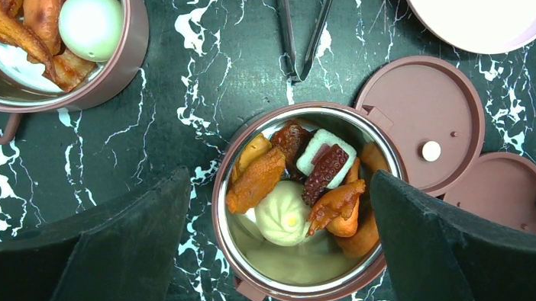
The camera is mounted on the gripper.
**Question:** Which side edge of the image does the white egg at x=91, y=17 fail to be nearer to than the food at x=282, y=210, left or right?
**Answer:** Right.

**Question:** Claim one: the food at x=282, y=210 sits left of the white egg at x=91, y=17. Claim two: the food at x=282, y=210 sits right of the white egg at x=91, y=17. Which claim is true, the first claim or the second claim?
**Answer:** The second claim.

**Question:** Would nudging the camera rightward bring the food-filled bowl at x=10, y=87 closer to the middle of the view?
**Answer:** No.

